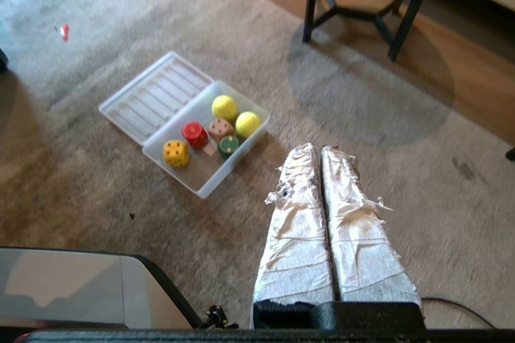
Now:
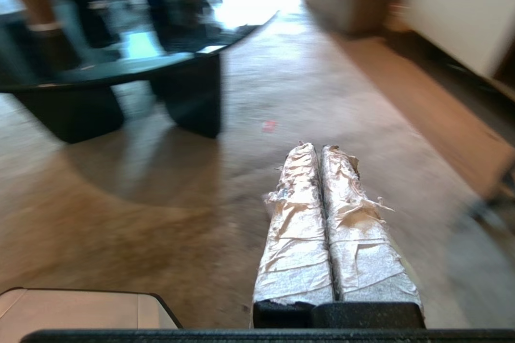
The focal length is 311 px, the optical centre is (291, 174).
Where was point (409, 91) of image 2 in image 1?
out of view
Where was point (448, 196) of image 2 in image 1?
[433, 121]
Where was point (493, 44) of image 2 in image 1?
out of view
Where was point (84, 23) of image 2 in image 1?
out of view
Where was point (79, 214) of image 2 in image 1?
[18, 149]
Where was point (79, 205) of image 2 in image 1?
[17, 138]
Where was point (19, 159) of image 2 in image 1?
out of view
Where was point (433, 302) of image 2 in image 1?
[403, 236]
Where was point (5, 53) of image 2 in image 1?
out of view
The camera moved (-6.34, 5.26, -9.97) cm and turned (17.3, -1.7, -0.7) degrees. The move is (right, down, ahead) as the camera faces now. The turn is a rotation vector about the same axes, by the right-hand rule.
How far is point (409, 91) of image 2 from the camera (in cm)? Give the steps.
Same point in image 1: out of view, so can't triangulate
Estimated depth ≈ 136.4 cm
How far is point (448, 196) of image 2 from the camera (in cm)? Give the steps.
Same point in image 1: (433, 121)
Lens distortion: small
With the camera's turn undone = (433, 121) rotated by (-17.3, 1.7, 0.7) degrees = (444, 217)
Disparity in y = 217 − 196 = 21 px
Pixels from centre = 217 − 174 = 43 px
Depth = (focal length × move down − pixels from centre × move ahead) / disparity = (311 × 5.26 − 43 × (-9.97)) / 21 = (1635.86 − (-428.71)) / 21 = 2064.57 / 21 = 98.3 cm
